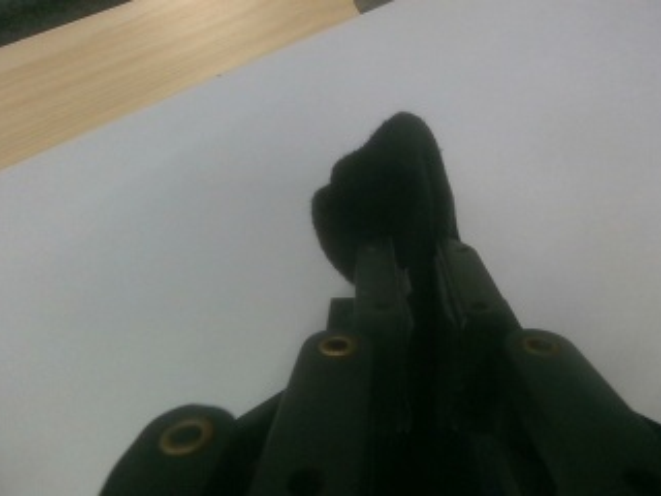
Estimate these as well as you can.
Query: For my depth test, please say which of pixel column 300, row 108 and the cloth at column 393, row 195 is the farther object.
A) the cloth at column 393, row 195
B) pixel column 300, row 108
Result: B
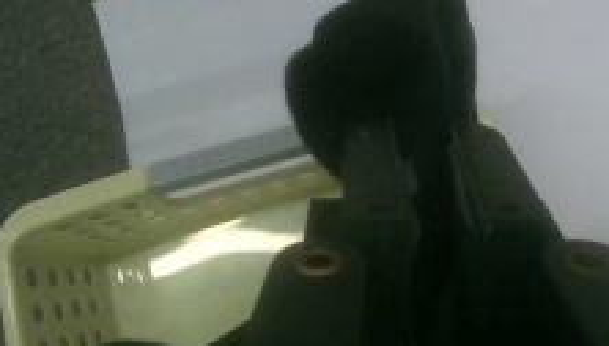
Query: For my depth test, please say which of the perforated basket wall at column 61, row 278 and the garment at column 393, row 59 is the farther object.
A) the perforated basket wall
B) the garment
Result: A
